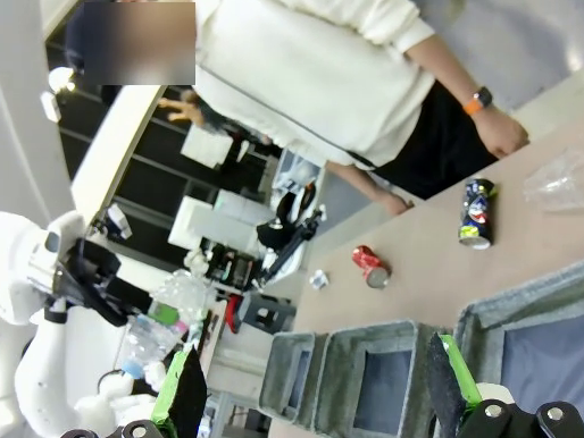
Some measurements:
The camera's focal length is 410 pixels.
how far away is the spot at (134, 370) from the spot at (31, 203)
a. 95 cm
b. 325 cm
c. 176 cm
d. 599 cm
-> b
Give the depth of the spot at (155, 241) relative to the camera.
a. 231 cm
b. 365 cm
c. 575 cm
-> c
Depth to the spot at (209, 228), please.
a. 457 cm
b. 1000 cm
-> a
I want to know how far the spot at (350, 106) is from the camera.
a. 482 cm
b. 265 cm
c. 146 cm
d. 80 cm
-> d
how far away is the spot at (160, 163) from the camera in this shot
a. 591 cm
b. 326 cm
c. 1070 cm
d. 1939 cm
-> a
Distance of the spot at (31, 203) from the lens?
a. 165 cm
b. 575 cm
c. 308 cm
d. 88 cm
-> c
